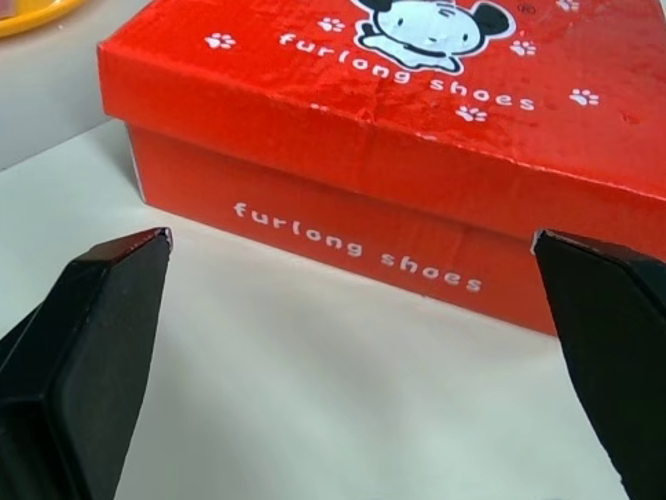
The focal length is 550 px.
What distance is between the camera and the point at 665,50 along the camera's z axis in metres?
0.221

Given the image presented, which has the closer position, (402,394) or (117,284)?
(117,284)

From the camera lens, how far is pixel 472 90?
189 millimetres

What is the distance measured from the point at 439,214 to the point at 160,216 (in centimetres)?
12.4

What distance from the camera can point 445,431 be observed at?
190mm

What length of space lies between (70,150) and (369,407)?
0.188 m

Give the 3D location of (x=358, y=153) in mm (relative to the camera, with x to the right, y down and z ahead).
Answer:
(8, -32, 179)

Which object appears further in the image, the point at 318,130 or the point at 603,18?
the point at 603,18

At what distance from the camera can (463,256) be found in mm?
202

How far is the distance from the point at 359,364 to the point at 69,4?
0.279m

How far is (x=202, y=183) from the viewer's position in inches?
8.57

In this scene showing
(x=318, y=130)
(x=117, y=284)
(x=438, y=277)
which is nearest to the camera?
(x=117, y=284)

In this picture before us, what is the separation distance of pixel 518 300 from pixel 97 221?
178 millimetres

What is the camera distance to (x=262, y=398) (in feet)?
0.623

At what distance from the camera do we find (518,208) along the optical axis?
17.7cm

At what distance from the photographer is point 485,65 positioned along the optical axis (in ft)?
0.659

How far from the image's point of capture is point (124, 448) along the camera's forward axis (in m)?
0.078

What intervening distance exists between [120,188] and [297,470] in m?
0.150

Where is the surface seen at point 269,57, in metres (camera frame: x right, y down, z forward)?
(-0.023, -0.068, 0.188)

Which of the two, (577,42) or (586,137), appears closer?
(586,137)

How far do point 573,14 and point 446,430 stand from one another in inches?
7.18

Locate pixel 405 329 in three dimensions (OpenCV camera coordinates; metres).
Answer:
(0.028, 0.031, 0.215)

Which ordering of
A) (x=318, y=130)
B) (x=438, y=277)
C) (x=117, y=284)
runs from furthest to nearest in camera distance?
(x=438, y=277)
(x=318, y=130)
(x=117, y=284)
